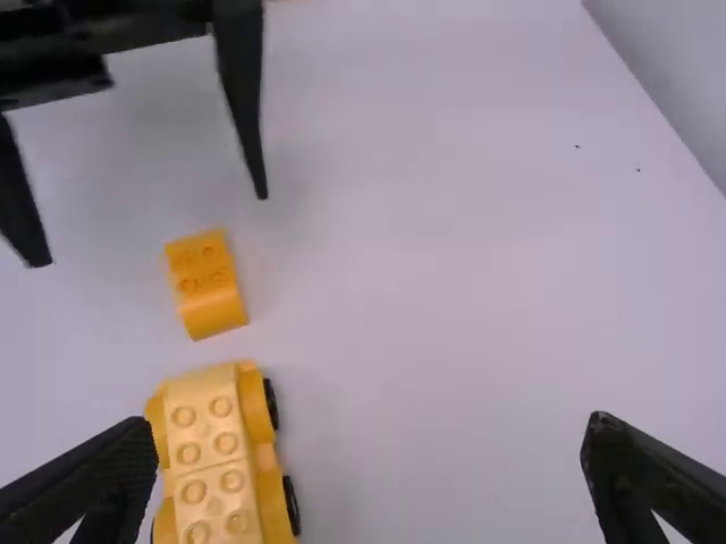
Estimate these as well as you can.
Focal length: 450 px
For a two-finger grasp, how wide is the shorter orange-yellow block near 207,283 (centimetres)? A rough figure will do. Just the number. 3
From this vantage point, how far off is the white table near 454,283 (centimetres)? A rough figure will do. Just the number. 27
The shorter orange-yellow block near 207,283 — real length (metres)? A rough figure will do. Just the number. 0.06
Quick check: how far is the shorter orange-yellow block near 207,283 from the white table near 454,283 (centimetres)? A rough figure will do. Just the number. 14
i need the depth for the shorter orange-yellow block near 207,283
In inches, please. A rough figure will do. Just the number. 9
